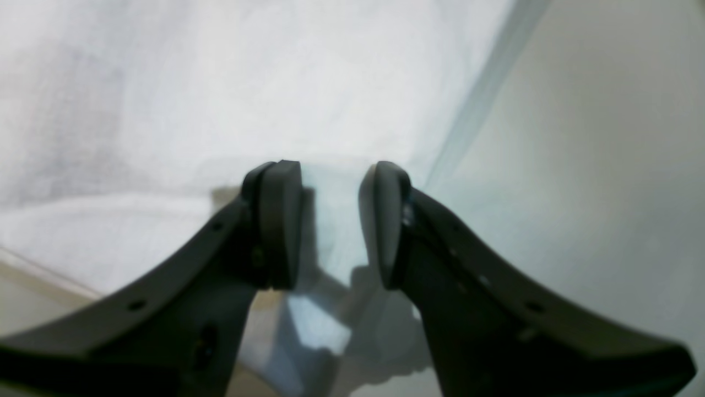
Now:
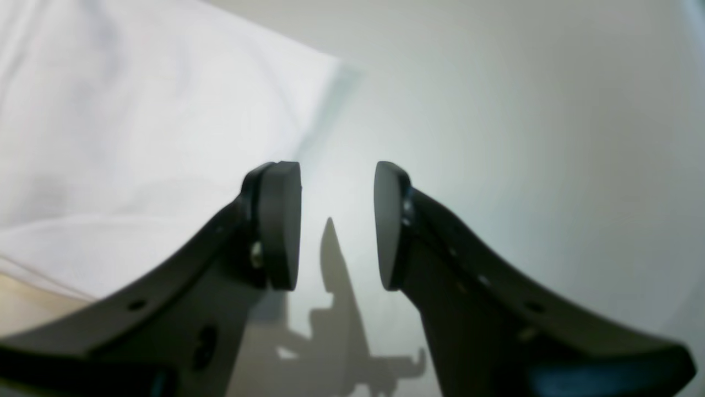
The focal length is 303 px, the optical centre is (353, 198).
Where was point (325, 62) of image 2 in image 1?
out of view
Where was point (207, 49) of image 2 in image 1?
out of view
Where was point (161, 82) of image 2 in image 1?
out of view
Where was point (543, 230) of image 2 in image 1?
[696, 198]
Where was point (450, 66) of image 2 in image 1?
out of view
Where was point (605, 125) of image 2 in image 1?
out of view
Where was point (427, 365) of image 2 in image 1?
hidden
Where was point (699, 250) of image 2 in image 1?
out of view
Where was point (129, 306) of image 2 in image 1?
on the gripper
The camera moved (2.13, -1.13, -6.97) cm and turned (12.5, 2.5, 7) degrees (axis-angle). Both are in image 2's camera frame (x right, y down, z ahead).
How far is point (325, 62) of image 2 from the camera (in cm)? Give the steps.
In image 1: out of view, so can't triangulate
Estimated depth ≈ 20.2 cm
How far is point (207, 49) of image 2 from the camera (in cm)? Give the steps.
In image 1: out of view, so can't triangulate
Estimated depth ≈ 18.8 cm
